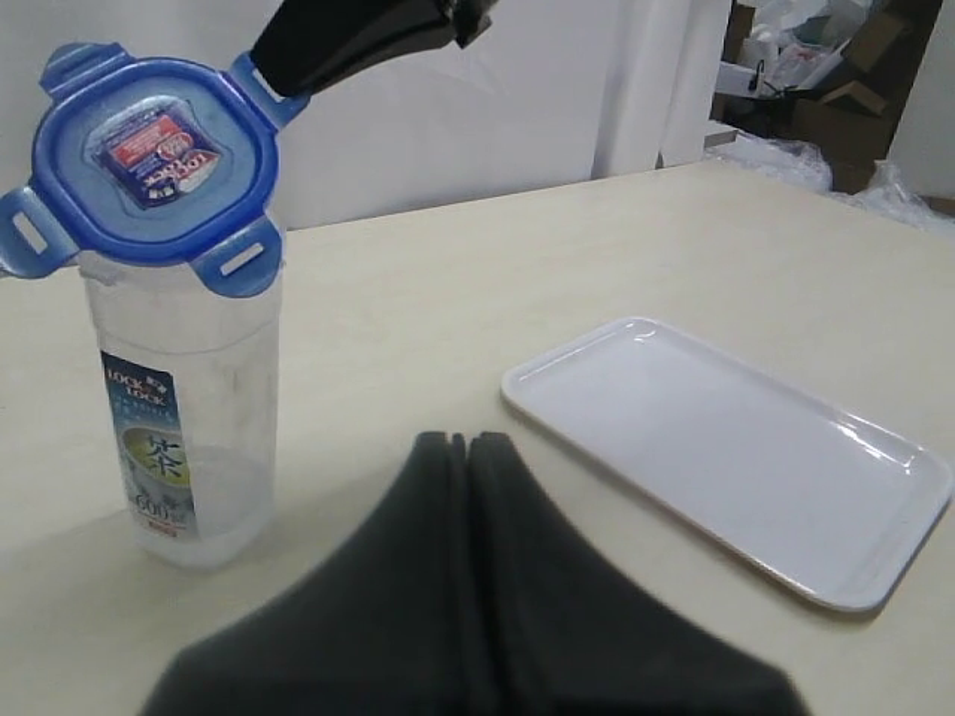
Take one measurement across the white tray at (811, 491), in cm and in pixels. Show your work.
True size: about 26.1 cm
Edges: (578, 340), (914, 554)
Apparent size = sqrt((914 - 578)^2 + (554 - 340)^2) = 398 px
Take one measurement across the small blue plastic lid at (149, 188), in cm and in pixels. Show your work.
True size: about 7.3 cm
Edges: (143, 264), (162, 59)
Apparent size = sqrt((162 - 143)^2 + (264 - 59)^2) = 206 px
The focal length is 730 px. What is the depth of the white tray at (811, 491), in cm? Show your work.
Depth = focal length * true size / apparent size = 730 * 26.1 / 398 = 47.9 cm
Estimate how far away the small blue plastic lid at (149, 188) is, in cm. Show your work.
Depth = focal length * true size / apparent size = 730 * 7.3 / 206 = 25.9 cm
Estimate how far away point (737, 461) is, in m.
0.466
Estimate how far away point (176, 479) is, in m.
0.335
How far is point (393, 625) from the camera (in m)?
0.063
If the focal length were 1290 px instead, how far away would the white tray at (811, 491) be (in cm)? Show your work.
Depth = focal length * true size / apparent size = 1290 * 26.1 / 398 = 84.6 cm
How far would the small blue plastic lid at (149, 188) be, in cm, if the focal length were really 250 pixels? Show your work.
Depth = focal length * true size / apparent size = 250 * 7.3 / 206 = 8.9 cm
